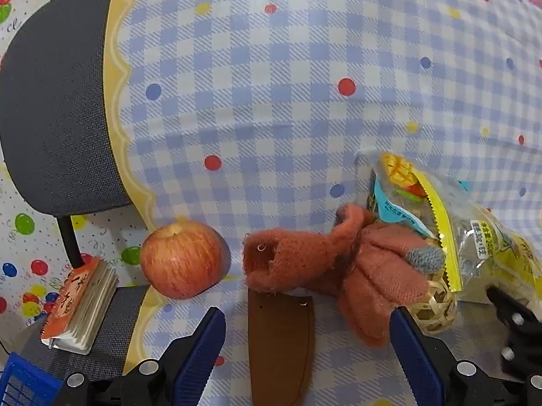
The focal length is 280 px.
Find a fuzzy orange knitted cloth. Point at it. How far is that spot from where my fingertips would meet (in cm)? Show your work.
Where the fingertips would meet: pixel (305, 313), depth ≈ 13.1 cm
Fuzzy orange knitted cloth: pixel (356, 264), depth ≈ 19.2 cm
Ahead = object depth − fingertip depth = 19.2 − 13.1 = 6.1 cm
Right of the fingertips ≈ 3.6 cm
Down from the fingertips ≈ -1.8 cm
Total distance = √(ahead² + right² + down²) = √(6.1² + 3.6² + (-1.8)²) = 7.3 cm
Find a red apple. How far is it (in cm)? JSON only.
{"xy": [185, 256], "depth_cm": 22.2}
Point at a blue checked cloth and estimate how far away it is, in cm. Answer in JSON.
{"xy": [279, 58], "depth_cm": 18.0}
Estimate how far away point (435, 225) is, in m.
0.177
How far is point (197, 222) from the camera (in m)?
0.256
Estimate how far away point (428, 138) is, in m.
0.238
